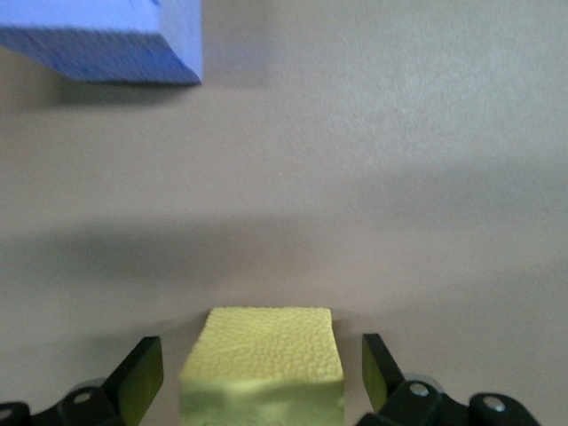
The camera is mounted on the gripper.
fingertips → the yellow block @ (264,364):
4.2 cm.
